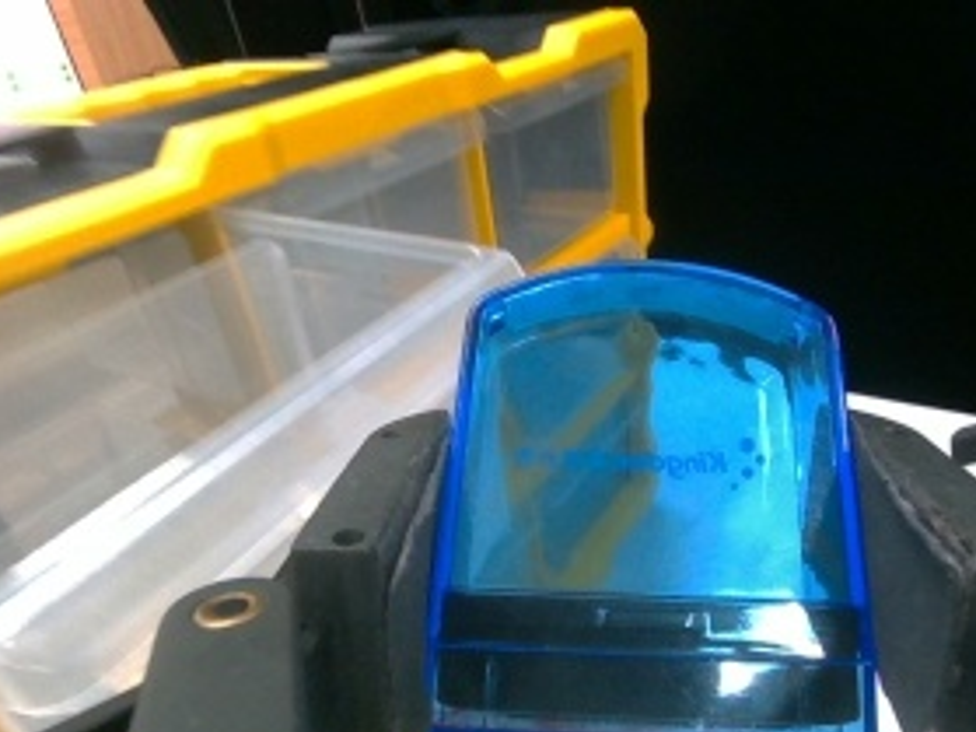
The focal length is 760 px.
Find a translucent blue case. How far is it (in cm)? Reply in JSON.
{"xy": [652, 621], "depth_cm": 8.0}
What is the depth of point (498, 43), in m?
0.34
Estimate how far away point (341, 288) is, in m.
0.20
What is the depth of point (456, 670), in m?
0.08
